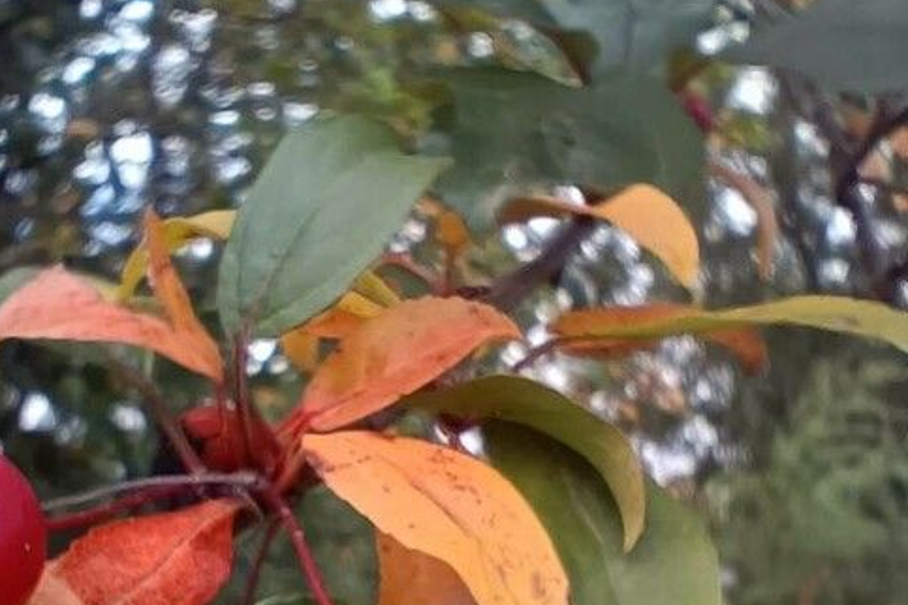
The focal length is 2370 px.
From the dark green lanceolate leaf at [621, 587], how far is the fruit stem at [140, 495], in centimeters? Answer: ~3.8 centimeters
